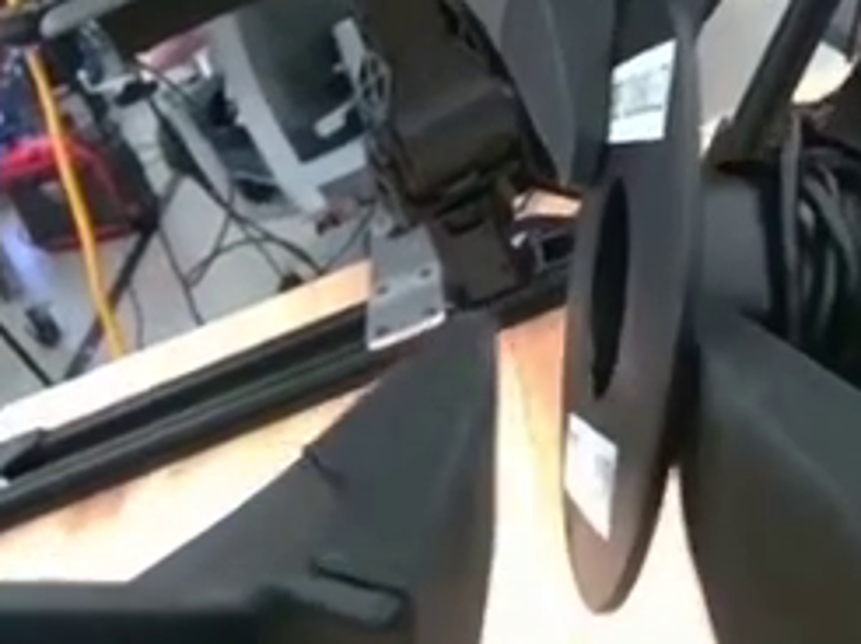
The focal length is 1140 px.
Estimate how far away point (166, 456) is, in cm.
68.7
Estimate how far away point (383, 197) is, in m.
0.675
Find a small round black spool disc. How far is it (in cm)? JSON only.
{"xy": [621, 428], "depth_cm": 10.7}
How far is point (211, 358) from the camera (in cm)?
77.8
